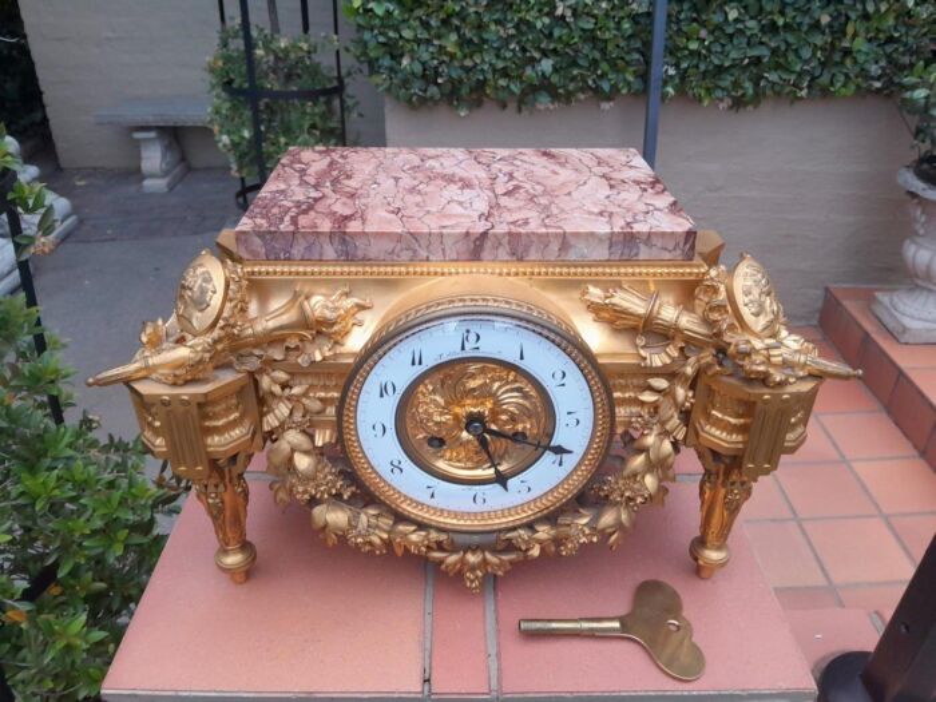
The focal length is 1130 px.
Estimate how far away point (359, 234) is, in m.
0.513
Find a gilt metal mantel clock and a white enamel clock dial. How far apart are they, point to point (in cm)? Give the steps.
Gilt metal mantel clock: at (470, 357), depth ~ 50.9 cm
White enamel clock dial: at (475, 420), depth ~ 52.6 cm
Difference in the image plane ~ 2.9 cm
Depth difference = 52.6 - 50.9 = 1.7 cm
Total distance = sqrt(difference in the image plane**2 + depth difference**2) = sqrt(2.9**2 + 1.7**2) = 3.4 cm
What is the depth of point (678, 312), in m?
0.518
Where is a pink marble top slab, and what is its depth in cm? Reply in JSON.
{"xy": [464, 207], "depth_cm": 54.1}
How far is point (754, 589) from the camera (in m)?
0.597
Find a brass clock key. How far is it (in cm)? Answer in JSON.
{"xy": [641, 629], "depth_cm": 56.7}
